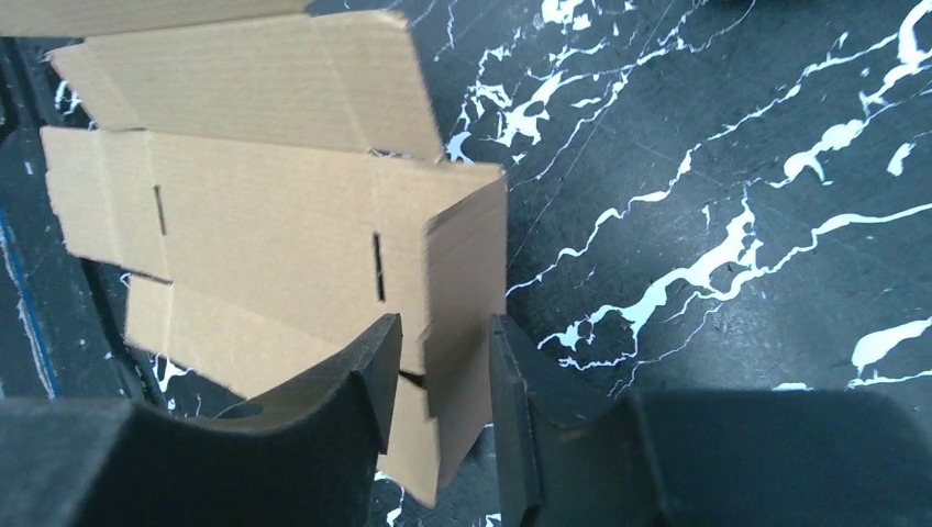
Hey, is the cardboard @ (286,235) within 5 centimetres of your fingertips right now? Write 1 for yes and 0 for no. 0
